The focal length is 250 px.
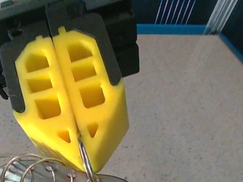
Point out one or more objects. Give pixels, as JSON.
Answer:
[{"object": "keyring", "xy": [85, 154]}]

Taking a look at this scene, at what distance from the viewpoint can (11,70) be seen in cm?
11.0

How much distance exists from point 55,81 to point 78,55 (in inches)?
0.78

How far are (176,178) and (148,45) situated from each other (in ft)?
1.352

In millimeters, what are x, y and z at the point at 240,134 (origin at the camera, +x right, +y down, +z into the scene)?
(245, 92, 541)

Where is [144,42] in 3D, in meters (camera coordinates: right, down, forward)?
(0.062, -0.138, 0.743)

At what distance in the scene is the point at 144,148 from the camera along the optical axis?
466 mm

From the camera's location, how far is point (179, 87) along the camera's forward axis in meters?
0.619

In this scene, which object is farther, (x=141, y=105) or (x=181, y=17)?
(x=181, y=17)

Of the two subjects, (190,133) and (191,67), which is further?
(191,67)

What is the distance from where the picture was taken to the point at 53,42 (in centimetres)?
11.7

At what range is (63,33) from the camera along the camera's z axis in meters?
0.119

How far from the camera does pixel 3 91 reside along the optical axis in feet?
0.548

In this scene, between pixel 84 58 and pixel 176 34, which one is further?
pixel 176 34

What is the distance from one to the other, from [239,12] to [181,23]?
169 mm

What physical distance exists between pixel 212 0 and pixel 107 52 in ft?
2.750

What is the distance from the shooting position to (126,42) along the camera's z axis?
163mm

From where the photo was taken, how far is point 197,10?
0.864 metres
